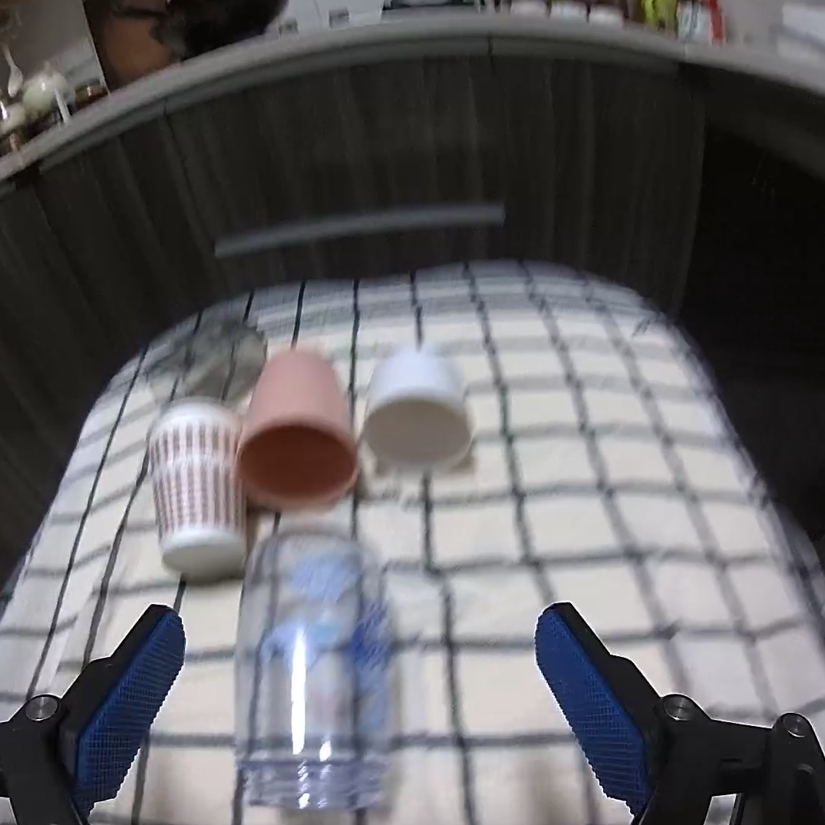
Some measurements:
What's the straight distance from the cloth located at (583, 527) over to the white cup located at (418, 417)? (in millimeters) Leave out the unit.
120

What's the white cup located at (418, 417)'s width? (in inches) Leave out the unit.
2.3

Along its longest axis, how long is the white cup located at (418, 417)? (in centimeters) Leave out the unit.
8.2

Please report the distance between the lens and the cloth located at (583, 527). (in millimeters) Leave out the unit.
260

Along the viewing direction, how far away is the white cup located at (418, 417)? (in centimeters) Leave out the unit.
27.8

